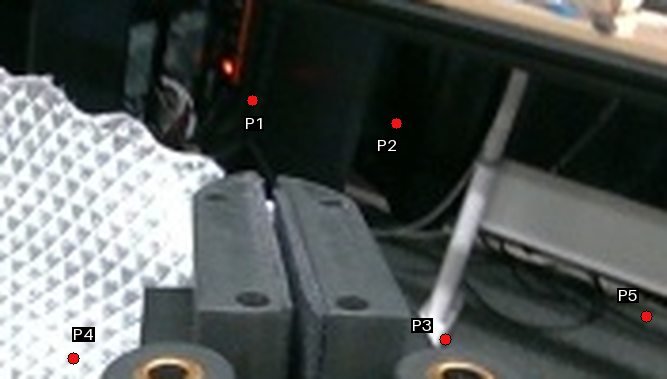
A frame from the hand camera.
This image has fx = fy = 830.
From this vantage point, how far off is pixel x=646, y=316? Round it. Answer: Looks like 2.0 metres.
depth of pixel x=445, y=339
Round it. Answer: Approximately 1.7 metres.
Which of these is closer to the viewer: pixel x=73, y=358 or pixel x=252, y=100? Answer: Should be pixel x=73, y=358.
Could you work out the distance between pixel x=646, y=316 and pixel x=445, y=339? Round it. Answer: About 0.5 metres apart.
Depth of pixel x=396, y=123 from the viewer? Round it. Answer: Close to 2.0 metres.
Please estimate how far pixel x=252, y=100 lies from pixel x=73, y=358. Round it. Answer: Approximately 1.9 metres.
